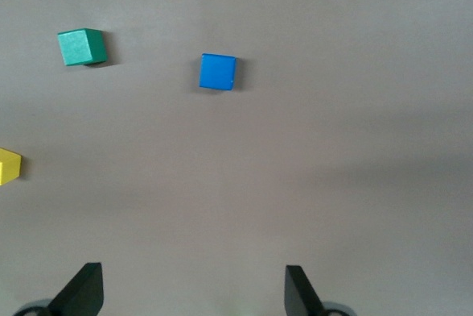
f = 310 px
Quick one: gripper-relative move to the green cube, all three components? Answer: Left: 0.19m / up: 0.20m / forward: 0.34m.
Quick one: gripper-relative move to the blue block at (218, 67), all three components? Answer: Right: 0.01m / up: 0.16m / forward: 0.32m.
